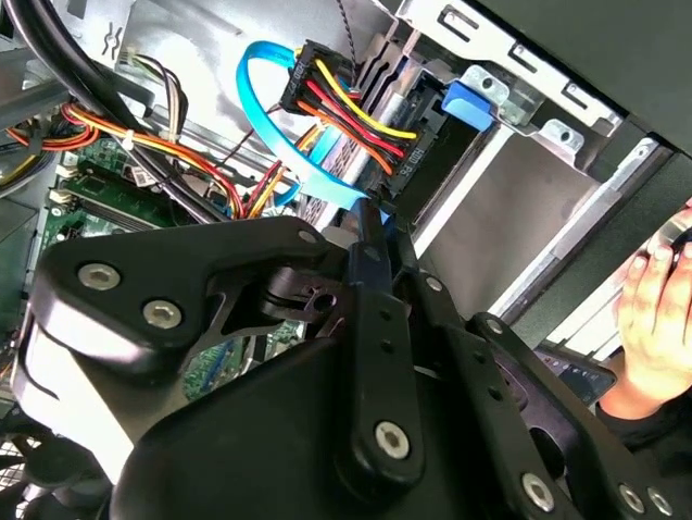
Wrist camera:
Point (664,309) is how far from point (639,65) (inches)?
Around 11.8in
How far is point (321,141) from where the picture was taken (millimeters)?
Around 229mm
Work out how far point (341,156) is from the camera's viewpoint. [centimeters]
Around 20.0cm
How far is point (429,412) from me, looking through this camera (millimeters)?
Around 83mm
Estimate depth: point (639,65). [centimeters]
Around 12.5cm
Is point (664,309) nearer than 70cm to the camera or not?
Yes
